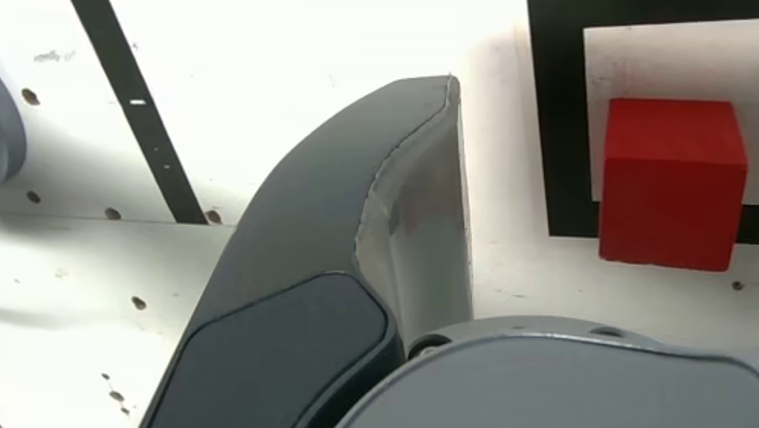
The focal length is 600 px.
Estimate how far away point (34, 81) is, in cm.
27.8
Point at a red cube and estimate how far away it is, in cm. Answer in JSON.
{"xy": [675, 170], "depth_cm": 16.7}
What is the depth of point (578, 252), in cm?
24.6
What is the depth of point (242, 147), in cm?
26.4
